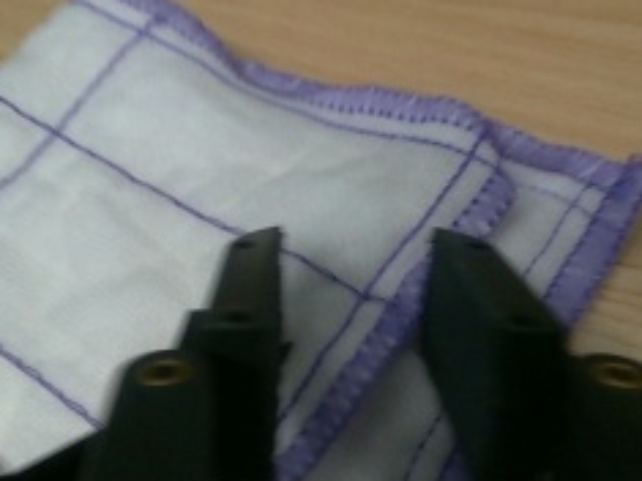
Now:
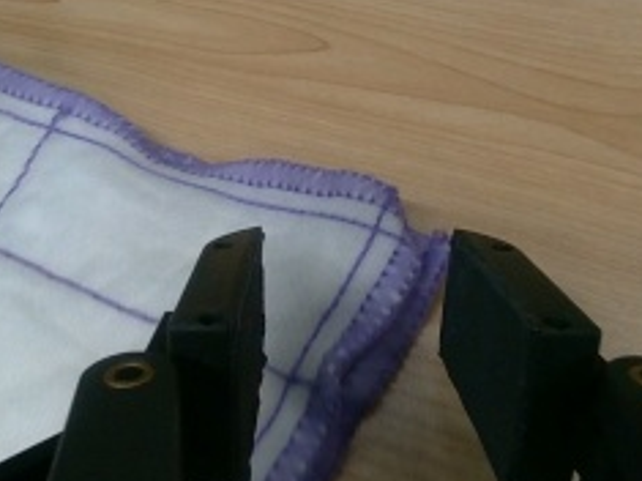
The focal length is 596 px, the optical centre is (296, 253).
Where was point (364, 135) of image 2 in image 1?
[579, 66]
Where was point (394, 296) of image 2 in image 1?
moved
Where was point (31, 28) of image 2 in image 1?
out of view
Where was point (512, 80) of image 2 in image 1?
out of view
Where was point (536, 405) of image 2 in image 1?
on the gripper
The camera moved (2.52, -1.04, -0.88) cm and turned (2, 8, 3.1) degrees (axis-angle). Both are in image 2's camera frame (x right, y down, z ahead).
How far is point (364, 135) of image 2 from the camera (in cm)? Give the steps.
Match in image 1: (579, 66)
Lens distortion: small
Corrected for the turn = (579, 66) rotated by (-2, -8, -3.1) degrees = (471, 86)
Shift in x = 471 - 364 = 107 px
Pixels from centre = 471 - 296 = 175 px
Depth = (focal length × move right - pixels from centre × move ahead) / shift = (596 × 2.52 - 175 × (-0.88)) / 107 = (1501.92 - (-154)) / 107 = 1655.92 / 107 = 15.5 cm
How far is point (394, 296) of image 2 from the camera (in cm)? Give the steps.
Match in image 1: it moved, so can't triangulate
Estimated depth ≈ 11.9 cm
